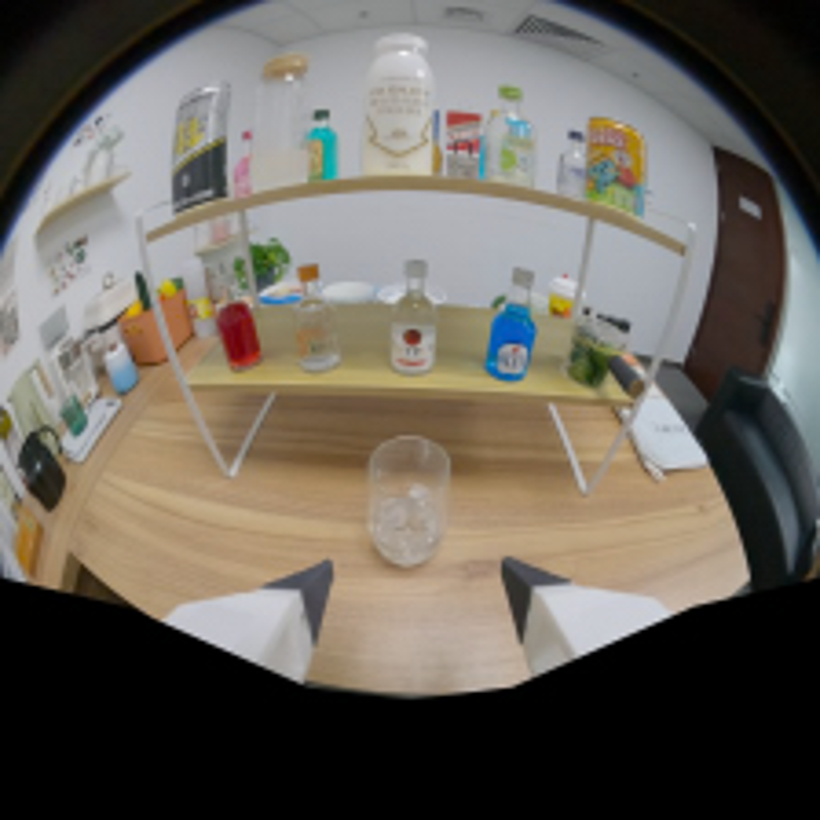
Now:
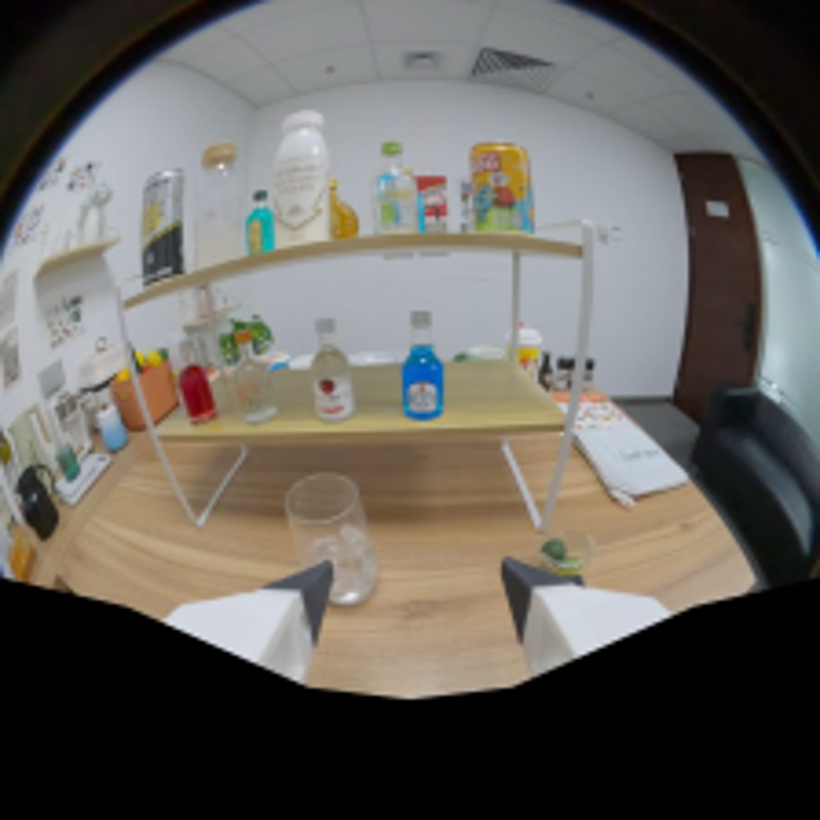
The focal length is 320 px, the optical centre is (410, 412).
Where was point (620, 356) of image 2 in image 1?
[639, 314]
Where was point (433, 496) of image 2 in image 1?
[484, 447]
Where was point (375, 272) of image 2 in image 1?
[400, 199]
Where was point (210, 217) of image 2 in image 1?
[274, 132]
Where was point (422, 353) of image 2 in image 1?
[520, 313]
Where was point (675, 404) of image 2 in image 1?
[685, 372]
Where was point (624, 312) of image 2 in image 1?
[648, 273]
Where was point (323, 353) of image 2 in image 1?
[410, 300]
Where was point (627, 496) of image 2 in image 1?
[658, 469]
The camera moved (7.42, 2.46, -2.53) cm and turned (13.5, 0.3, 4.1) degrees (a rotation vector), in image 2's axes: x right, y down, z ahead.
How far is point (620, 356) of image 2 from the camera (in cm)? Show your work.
Match in image 1: (639, 314)
Lens distortion: too large to triangulate
Depth ~ 212.5 cm
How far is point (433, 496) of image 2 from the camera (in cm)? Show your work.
Match in image 1: (484, 447)
Lens distortion: small
Corrected for the turn = (484, 447) rotated by (-13.5, -0.3, -4.1) degrees = (491, 521)
Shift in x = 491 - 433 = 58 px
Pixels from centre = 491 - 410 = 81 px
Depth = (focal length * move right - pixels from centre * move ahead) / shift = (320 * 7.42 - 81 * (-2.53)) / 58 = (2374.4 - (-204.93)) / 58 = 2579.33 / 58 = 44.5 cm
